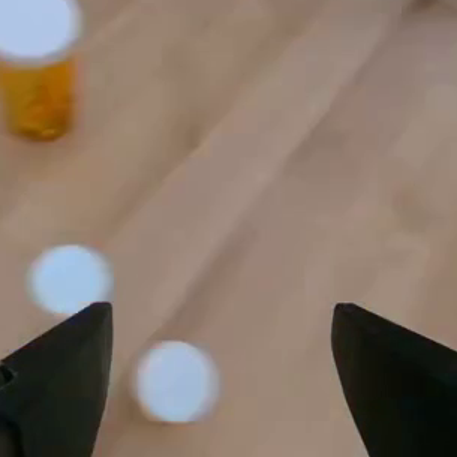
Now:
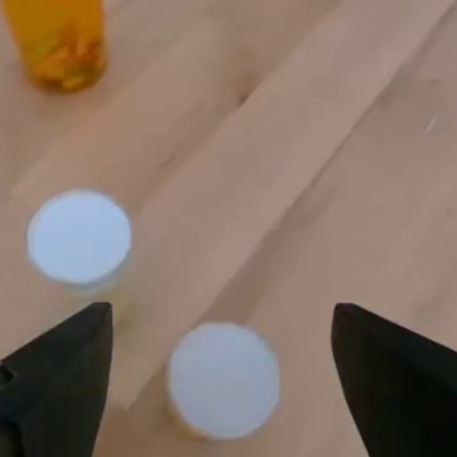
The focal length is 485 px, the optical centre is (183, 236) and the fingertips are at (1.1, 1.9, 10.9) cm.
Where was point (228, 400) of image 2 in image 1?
[179, 403]
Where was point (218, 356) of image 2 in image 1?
[170, 367]
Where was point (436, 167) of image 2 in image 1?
[342, 205]
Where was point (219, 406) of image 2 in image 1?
[172, 408]
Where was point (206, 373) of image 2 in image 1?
[161, 381]
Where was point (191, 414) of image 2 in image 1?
[150, 413]
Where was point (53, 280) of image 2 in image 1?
[34, 305]
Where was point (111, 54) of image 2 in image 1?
[83, 104]
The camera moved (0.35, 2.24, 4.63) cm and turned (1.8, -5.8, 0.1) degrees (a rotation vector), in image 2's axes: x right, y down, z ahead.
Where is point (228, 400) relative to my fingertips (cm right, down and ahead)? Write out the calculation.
In image 1: (179, 403)
Lens distortion: small
Corrected for the turn = (179, 403) rotated by (-1.8, 5.8, -0.1) degrees = (229, 421)
Parallax in y = 421 - 400 = 21 px
Pixels from centre = 421 - 236 = 185 px
Depth = (focal length * move down - pixels from centre * move ahead) / parallax = (485 * 2.24 - 185 * 4.63) / 21 = (1086.4 - 856.55) / 21 = 229.85 / 21 = 10.9 cm
Right of the camera = (x - centre x) * depth / focal length = (228 - 183) * 10.9 / 485 = 1.0 cm
Down from the camera = (y - centre y) * depth / focal length = (400 - 236) * 10.9 / 485 = 3.7 cm
From the fingertips = (right, down, depth) - fingertips = (1.0, 3.7, 10.9) - (1.1, 1.9, 10.9) = (-0.1, 1.8, 0.0) cm
Is that point where the fingertips would close? no
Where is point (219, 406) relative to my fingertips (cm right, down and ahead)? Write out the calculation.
In image 1: (172, 408)
Lens distortion: small
Corrected for the turn = (172, 408) rotated by (-1.8, 5.8, -0.1) degrees = (222, 426)
Parallax in y = 426 - 406 = 20 px
Pixels from centre = 426 - 236 = 190 px
Depth = (focal length * move down - pixels from centre * move ahead) / parallax = (485 * 2.24 - 190 * 4.63) / 20 = (1086.4 - 879.7) / 20 = 206.7 / 20 = 10.3 cm
Right of the camera = (x - centre x) * depth / focal length = (219 - 183) * 10.3 / 485 = 0.8 cm
Down from the camera = (y - centre y) * depth / focal length = (406 - 236) * 10.3 / 485 = 3.6 cm
From the fingertips = (right, down, depth) - fingertips = (0.8, 3.6, 10.3) - (1.1, 1.9, 10.9) = (-0.3, 1.7, -0.6) cm
Is that point where the fingertips would close? maybe
